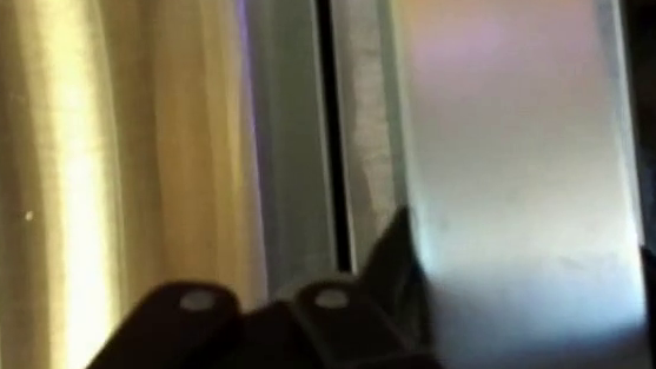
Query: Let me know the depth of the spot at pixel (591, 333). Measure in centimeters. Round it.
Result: 13 cm
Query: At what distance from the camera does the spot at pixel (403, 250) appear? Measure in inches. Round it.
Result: 6 in
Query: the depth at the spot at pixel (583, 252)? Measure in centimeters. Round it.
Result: 14 cm
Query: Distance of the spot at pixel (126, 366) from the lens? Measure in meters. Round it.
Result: 0.11 m
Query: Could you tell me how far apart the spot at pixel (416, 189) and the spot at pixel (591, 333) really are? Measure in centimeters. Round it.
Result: 4 cm
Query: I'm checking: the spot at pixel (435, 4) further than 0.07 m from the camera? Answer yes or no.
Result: yes
